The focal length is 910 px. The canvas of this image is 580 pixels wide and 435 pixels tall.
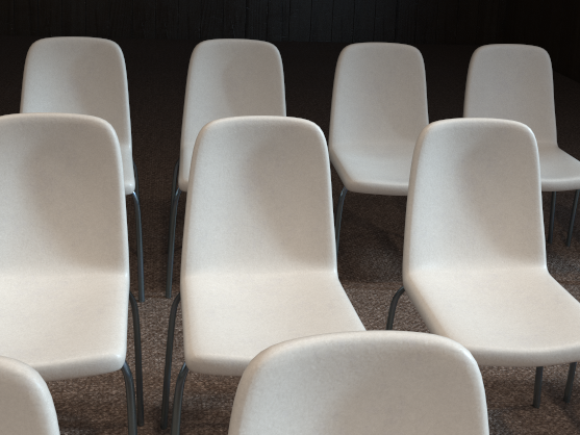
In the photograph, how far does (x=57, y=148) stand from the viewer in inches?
97.9

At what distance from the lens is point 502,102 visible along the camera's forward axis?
3917mm

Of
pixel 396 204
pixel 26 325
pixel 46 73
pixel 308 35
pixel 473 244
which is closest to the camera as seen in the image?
pixel 26 325

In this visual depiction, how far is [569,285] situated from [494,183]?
4.10 feet

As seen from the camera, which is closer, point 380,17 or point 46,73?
point 46,73

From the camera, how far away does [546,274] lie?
2655 millimetres

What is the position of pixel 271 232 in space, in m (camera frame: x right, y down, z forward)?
(-0.05, 0.04, 2.60)

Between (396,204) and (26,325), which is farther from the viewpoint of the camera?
(396,204)

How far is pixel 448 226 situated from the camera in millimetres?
2664

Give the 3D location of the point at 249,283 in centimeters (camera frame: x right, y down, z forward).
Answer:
(-11, 18, 256)

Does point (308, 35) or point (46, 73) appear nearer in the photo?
point (46, 73)

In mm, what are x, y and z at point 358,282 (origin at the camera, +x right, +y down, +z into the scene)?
(273, 251, 3688)

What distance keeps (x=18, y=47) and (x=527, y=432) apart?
6299 millimetres

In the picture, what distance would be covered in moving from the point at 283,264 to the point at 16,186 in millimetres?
757

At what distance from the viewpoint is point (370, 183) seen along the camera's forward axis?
11.1ft

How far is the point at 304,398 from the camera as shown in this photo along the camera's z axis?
1381mm

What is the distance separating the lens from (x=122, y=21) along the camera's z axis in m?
8.48

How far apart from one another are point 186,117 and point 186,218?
1224mm

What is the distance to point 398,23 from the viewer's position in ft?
29.1

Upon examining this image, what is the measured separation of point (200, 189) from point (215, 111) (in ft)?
4.12

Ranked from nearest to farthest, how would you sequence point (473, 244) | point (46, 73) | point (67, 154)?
1. point (67, 154)
2. point (473, 244)
3. point (46, 73)

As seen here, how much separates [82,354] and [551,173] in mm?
2153

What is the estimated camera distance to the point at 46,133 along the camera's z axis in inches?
97.0
